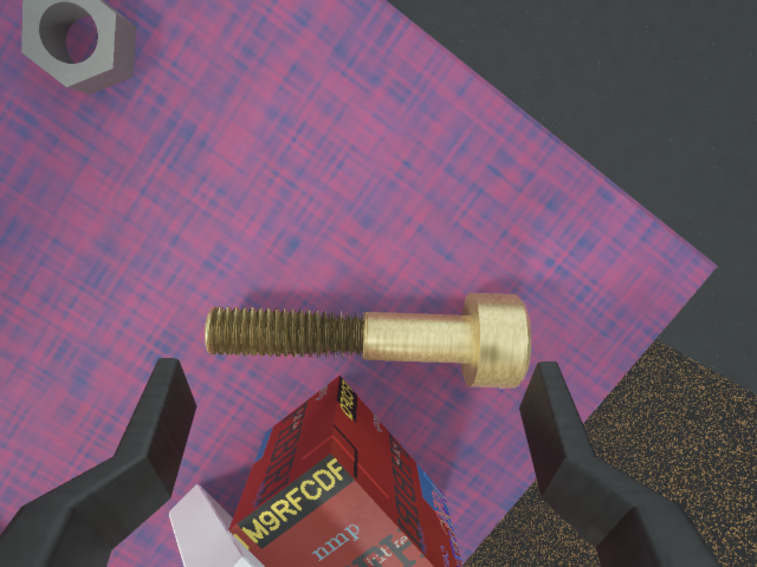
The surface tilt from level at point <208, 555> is 90°.
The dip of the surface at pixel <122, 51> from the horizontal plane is 90°.
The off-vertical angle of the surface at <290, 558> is 90°.
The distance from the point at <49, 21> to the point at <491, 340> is 15.9 centimeters.
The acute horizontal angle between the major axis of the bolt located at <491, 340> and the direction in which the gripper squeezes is 1°.
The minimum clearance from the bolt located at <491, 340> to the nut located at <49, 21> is 7.5 centimeters.
